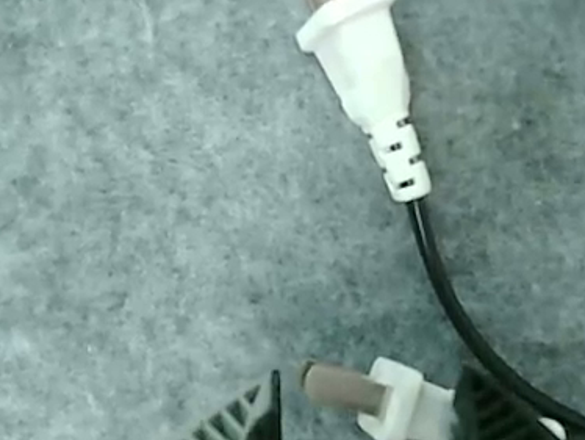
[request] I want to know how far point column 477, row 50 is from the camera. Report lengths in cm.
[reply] 12.5 centimetres
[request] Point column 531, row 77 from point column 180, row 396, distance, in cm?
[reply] 8.5 centimetres
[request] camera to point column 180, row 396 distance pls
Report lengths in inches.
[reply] 5.1 inches
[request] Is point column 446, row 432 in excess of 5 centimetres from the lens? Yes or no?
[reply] Yes
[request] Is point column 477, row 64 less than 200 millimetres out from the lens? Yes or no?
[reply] Yes
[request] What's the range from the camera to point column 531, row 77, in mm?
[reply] 126 millimetres
